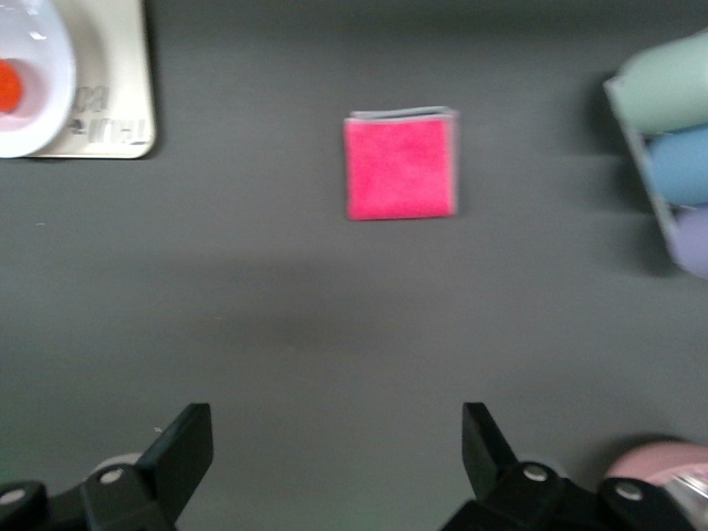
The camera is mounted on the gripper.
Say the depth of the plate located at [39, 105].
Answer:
52.9 centimeters from the camera.
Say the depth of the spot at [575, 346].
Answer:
52.2 centimeters from the camera.
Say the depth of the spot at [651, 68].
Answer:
35.7 centimeters from the camera.
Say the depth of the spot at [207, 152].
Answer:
52.6 centimeters from the camera.
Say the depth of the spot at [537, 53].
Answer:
45.2 centimeters from the camera.
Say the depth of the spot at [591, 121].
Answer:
46.1 centimeters from the camera.
